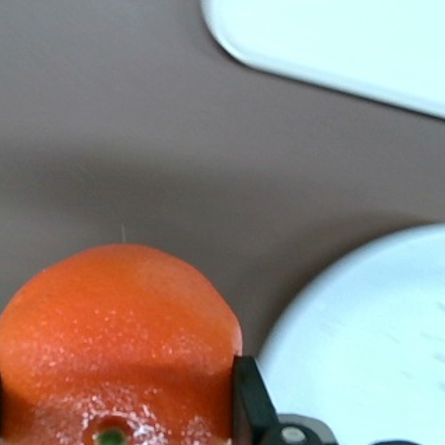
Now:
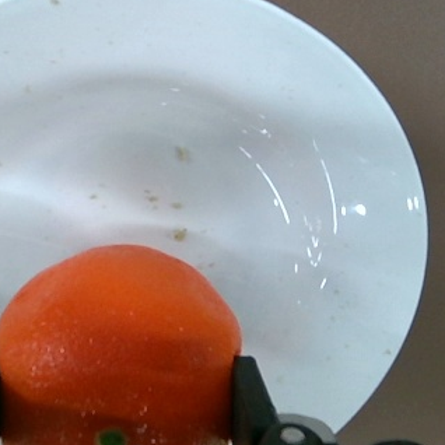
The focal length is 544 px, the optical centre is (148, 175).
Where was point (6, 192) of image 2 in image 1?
[345, 337]
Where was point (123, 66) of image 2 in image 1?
[427, 264]
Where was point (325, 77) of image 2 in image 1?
out of view
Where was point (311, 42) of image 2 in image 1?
out of view
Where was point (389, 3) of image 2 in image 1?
out of view
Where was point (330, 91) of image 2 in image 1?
out of view
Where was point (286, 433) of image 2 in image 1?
on the gripper
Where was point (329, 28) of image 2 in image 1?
out of view
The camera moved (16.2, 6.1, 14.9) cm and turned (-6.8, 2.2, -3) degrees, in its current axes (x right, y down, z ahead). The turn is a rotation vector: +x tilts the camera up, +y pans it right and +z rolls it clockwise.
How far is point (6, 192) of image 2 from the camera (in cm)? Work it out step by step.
Match in image 1: (345, 337)
Lens distortion: small
Without the rotation = (345, 337) rotated by (6.8, -2.2, 3) degrees = (310, 276)
Parallax in x = 310 - 6 = 304 px
Pixels from centre = 310 - 148 = 162 px
Depth = (focal length * move right - pixels from centre * move ahead) / parallax = (544 * 16.2 - 162 * 14.9) / 304 = (8812.8 - 2413.8) / 304 = 6399 / 304 = 21.0 cm
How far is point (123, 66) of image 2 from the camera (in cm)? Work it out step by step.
Match in image 1: (427, 264)
Lens distortion: small
Without the rotation = (427, 264) rotated by (6.8, -2.2, 3) degrees = (394, 211)
Parallax in x = 394 - 123 = 271 px
Pixels from centre = 394 - 148 = 246 px
Depth = (focal length * move right - pixels from centre * move ahead) / parallax = (544 * 16.2 - 246 * 14.9) / 271 = (8812.8 - 3665.4) / 271 = 5147.4 / 271 = 19.0 cm
